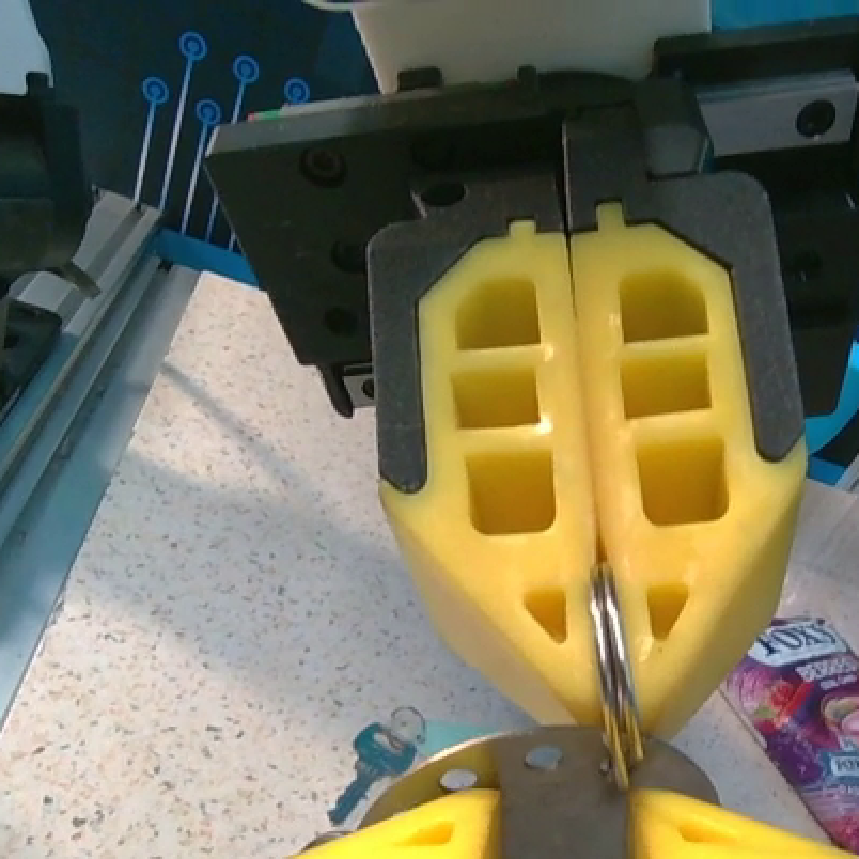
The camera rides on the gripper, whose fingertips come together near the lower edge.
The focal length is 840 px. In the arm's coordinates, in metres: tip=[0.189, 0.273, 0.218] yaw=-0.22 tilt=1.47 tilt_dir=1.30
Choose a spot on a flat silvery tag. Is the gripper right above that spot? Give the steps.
Flat silvery tag: at (565, 857)
Going straight down, the gripper lands at: (564, 832)
Offset right in the image ≈ 0.004 m
Offset up in the image ≈ 0.003 m
Image right, in the arm's axes = (cos(yaw), sin(yaw)) = (cos(-0.22), sin(-0.22)) = (0.976, -0.218)
Image up, in the arm's axes = (-sin(yaw), cos(yaw)) = (0.218, 0.976)
Move = offset right × image right + offset up × image up = 0.004 × (0.976, -0.218) + 0.003 × (0.218, 0.976) = (0.005, 0.002) m
Goal = tip + move = (0.189, 0.273) + (0.005, 0.002) = (0.194, 0.275) m
Distance to move = √(0.005² + 0.002²) = 0.005 m
Lined up (within 0.02 m)? 0.005 < 0.02, so yes
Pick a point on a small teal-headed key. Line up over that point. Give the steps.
Small teal-headed key: at (381, 753)
Going straight down, the gripper lands at: (564, 832)
Offset right in the image ≈ 0.018 m (measured parallel to the ground, though from here the point appears left of the landing spot)
Offset up in the image ≈ 0.181 m
Image right, in the arm's axes = (cos(yaw), sin(yaw)) = (cos(-0.22), sin(-0.22)) = (0.976, -0.218)
Image up, in the arm's axes = (-sin(yaw), cos(yaw)) = (0.218, 0.976)
Move = offset right × image right + offset up × image up = 0.018 × (0.976, -0.218) + 0.181 × (0.218, 0.976) = (0.057, 0.173) m
Goal = tip + move = (0.189, 0.273) + (0.057, 0.173) = (0.246, 0.446) m
Distance to move = √(0.057² + 0.173²) = 0.182 m
Already lined up (within 0.02 m)? 0.182 ≥ 0.02, so no
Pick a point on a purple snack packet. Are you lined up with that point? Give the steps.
Purple snack packet: at (853, 733)
Going straight down, the gripper lands at: (564, 832)
Offset right in the image ≈ 0.263 m
Offset up in the image ≈ 0.263 m
Image right, in the arm's axes = (cos(yaw), sin(yaw)) = (cos(-0.22), sin(-0.22)) = (0.976, -0.218)
Image up, in the arm's axes = (-sin(yaw), cos(yaw)) = (0.218, 0.976)
Move = offset right × image right + offset up × image up = 0.263 × (0.976, -0.218) + 0.263 × (0.218, 0.976) = (0.314, 0.199) m
Goal = tip + move = (0.189, 0.273) + (0.314, 0.199) = (0.503, 0.472) m
Distance to move = √(0.314² + 0.199²) = 0.372 m
Lined up (within 0.02 m)? 0.372 ≥ 0.02, so no
